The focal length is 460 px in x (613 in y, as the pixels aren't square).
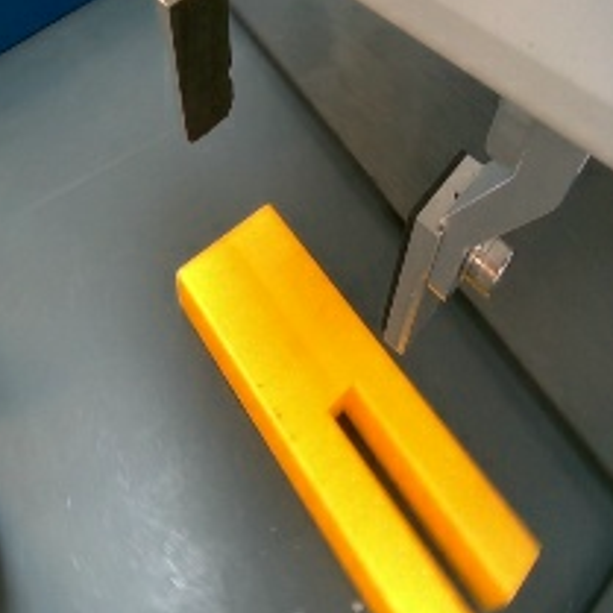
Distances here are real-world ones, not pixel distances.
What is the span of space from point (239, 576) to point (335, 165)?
0.168m

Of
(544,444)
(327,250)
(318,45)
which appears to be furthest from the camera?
(318,45)

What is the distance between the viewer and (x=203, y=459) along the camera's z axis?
0.181 m

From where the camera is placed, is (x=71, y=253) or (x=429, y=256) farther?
(x=71, y=253)

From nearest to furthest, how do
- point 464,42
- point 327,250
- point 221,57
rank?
1. point 464,42
2. point 221,57
3. point 327,250

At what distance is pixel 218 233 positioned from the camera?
9.02 inches

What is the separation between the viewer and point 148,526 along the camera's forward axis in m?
0.168

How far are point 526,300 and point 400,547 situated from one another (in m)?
0.103

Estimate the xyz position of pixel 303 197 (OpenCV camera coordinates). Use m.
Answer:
(-0.002, -0.044, 0.246)

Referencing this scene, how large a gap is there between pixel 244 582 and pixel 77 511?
0.066 m

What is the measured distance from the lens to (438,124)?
22.8cm

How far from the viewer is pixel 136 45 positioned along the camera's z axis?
0.284 metres

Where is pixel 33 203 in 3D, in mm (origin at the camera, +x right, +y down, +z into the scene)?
(-139, -39, 222)

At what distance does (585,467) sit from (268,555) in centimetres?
13.7

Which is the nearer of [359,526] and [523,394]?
[359,526]

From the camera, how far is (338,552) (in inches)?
6.59

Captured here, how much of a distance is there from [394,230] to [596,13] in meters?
0.187

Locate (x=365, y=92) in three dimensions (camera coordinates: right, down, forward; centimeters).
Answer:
(3.2, -8.7, 24.8)

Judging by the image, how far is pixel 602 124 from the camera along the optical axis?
6.4cm

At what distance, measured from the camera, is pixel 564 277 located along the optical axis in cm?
20.0

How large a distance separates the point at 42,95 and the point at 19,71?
0.024 metres

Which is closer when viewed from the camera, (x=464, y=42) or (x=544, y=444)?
(x=464, y=42)

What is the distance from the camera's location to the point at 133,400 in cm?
18.7
